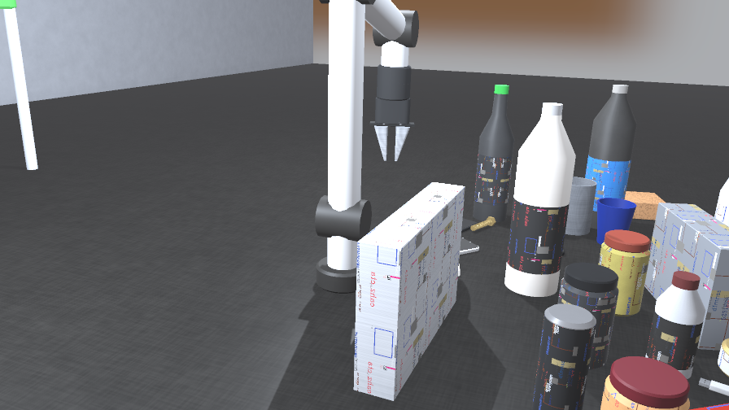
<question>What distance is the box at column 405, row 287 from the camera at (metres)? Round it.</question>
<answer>0.67</answer>
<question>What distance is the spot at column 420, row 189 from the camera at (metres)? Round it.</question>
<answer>1.58</answer>
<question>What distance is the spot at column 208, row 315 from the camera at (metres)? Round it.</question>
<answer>0.88</answer>
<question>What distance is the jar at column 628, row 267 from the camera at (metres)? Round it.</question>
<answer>0.88</answer>
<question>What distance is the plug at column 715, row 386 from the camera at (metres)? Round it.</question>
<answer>0.73</answer>
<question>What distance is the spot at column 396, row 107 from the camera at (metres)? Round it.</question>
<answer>1.18</answer>
